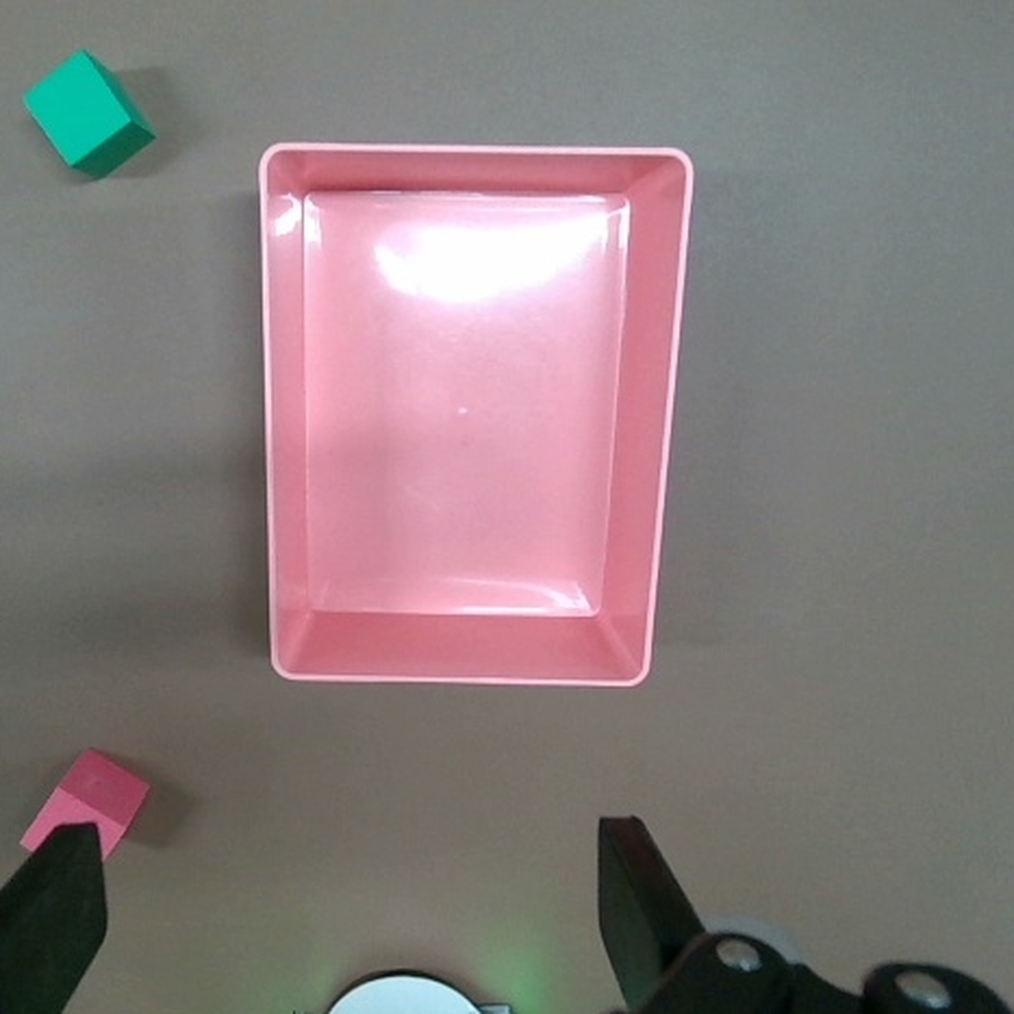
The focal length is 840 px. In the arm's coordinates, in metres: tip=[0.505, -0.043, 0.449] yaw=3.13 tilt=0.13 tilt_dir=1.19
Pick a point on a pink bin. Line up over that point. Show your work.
Pink bin: pixel (283, 413)
Spot straight below the gripper: (414, 460)
Offset right in the picture ≈ -0.080 m
Offset up in the picture ≈ 0.040 m
Picture right, in the arm's axes = (cos(yaw), sin(yaw)) = (cos(3.13), sin(3.13)) = (-1.000, 0.012)
Picture up, in the arm's axes = (-sin(yaw), cos(yaw)) = (-0.012, -1.000)
Move = offset right × picture right + offset up × picture up = -0.080 × (-1.000, 0.012) + 0.040 × (-0.012, -1.000) = (0.080, -0.041) m
Target = tip + move = (0.505, -0.043) + (0.080, -0.041) = (0.585, -0.084) m
Length of the move = √(0.080² + (-0.041)²) = 0.090 m
Lined up before the move (within 0.02 m)? 0.090 ≥ 0.02, so no
